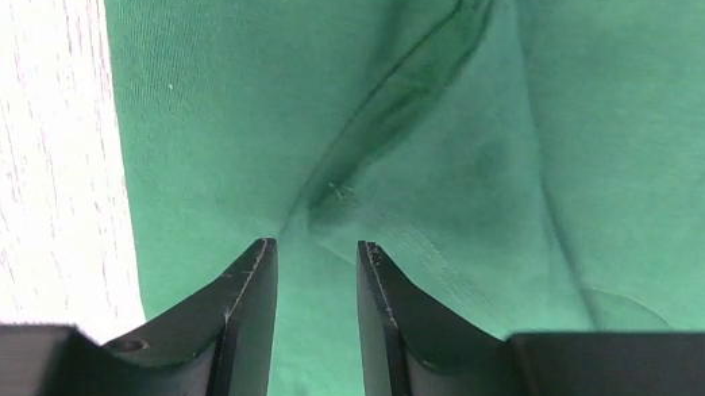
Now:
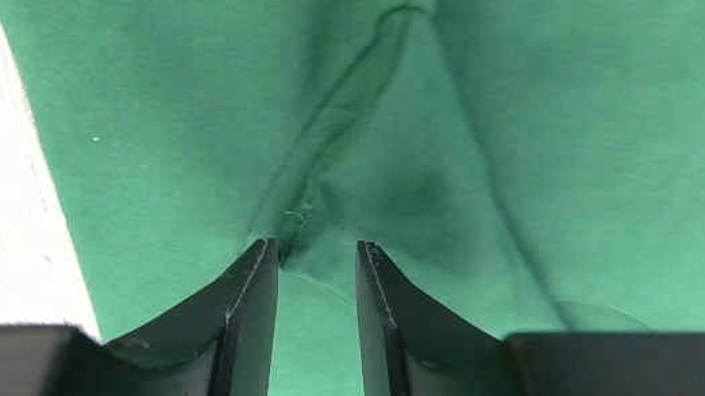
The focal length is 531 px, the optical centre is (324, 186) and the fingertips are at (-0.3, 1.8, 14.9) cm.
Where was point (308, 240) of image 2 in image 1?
[352, 211]
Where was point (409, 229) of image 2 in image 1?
[457, 203]
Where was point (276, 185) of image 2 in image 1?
[332, 153]
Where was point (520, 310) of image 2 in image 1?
[552, 290]
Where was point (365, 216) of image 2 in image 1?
[413, 190]
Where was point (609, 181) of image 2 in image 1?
[648, 173]
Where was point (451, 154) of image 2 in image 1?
[510, 131]
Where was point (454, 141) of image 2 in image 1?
[514, 118]
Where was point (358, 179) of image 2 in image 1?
[417, 147]
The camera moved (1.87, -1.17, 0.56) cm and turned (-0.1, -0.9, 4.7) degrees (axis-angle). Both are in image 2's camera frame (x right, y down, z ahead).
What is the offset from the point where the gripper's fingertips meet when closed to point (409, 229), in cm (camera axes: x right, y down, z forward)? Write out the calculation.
Match in image 1: (457, 203)
Lens distortion: small
With the camera's turn undone = (457, 203) rotated by (0.1, 0.9, -4.7) degrees = (467, 191)
Disparity in x = 467 - 409 = 58 px
Pixels from centre = 467 - 324 = 143 px
Depth = (focal length × move right - pixels from centre × move ahead) / disparity = (531 × 1.87 - 143 × 0.56) / 58 = (992.97 - 80.08) / 58 = 912.89 / 58 = 15.7 cm
Right of the camera = (x - centre x) × depth / focal length = (409 - 324) × 15.7 / 531 = 2.5 cm
Down from the camera = (y - centre y) × depth / focal length = (229 - 186) × 15.7 / 531 = 1.3 cm
From the fingertips = (right, down, depth) - fingertips = (2.5, 1.3, 15.7) - (-0.3, 1.8, 14.9) = (2.8, -0.5, 0.8) cm
Between the fingers? maybe
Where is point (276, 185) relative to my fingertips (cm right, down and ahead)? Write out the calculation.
Match in image 1: (332, 153)
Lens distortion: small
With the camera's turn undone = (332, 153) rotated by (0.1, 0.9, -4.7) degrees = (338, 151)
Disparity in x = 338 - 276 = 62 px
Pixels from centre = 338 - 324 = 14 px
Depth = (focal length × move right - pixels from centre × move ahead) / disparity = (531 × 1.87 - 14 × 0.56) / 62 = (992.97 - 7.84) / 62 = 985.13 / 62 = 15.9 cm
Right of the camera = (x - centre x) × depth / focal length = (276 - 324) × 15.9 / 531 = -1.4 cm
Down from the camera = (y - centre y) × depth / focal length = (185 - 186) × 15.9 / 531 = 0.0 cm
From the fingertips = (right, down, depth) - fingertips = (-1.4, 0.0, 15.9) - (-0.3, 1.8, 14.9) = (-1.1, -1.8, 1.0) cm
Between the fingers? no
